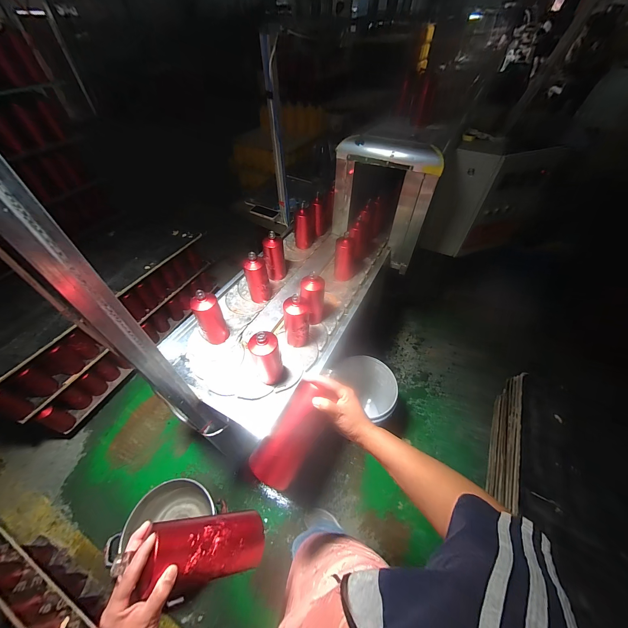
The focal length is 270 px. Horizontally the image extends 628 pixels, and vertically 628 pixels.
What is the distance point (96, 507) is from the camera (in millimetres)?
1148

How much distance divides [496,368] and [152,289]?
6.419 ft

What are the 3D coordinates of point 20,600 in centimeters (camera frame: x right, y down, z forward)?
(-83.8, 81.6, 77.0)

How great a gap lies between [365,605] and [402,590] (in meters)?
0.04

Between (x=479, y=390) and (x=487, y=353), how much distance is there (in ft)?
0.72

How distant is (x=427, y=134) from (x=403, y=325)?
1080mm

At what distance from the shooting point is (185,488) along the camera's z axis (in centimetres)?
112.0

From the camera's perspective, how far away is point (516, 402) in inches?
47.40

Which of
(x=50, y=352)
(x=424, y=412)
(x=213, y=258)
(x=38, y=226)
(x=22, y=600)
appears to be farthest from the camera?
(x=213, y=258)

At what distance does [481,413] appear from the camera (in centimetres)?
154.1

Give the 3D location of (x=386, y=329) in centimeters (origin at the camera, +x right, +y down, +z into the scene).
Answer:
(52.5, 11.1, 195.3)

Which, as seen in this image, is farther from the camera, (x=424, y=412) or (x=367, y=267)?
(x=424, y=412)

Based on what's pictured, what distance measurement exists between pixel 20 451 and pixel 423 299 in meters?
2.32

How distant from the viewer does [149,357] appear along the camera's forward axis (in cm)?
57.6

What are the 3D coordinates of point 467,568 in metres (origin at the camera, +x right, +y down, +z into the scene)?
(0.112, 0.185, 0.196)

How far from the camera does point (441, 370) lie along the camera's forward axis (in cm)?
170.8

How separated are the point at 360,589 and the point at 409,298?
5.771ft

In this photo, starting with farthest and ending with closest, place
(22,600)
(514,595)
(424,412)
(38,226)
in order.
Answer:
(424,412)
(22,600)
(38,226)
(514,595)

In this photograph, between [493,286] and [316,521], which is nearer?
[316,521]

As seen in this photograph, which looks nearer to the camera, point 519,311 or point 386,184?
point 386,184

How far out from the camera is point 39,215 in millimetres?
348

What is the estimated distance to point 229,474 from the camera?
1250 mm

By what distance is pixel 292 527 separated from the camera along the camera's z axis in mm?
1136
